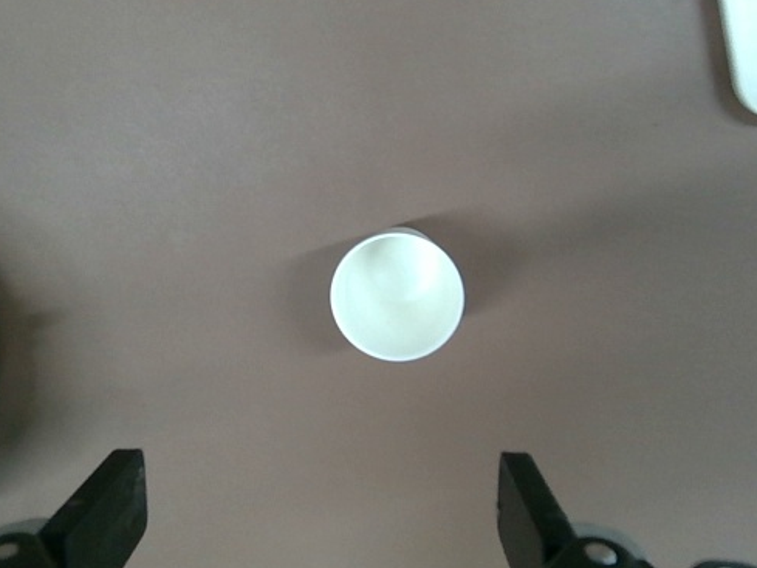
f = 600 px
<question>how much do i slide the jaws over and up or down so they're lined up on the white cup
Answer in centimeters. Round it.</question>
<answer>2 right, 1 up</answer>
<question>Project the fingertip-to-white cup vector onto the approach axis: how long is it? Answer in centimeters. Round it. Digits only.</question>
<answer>25</answer>
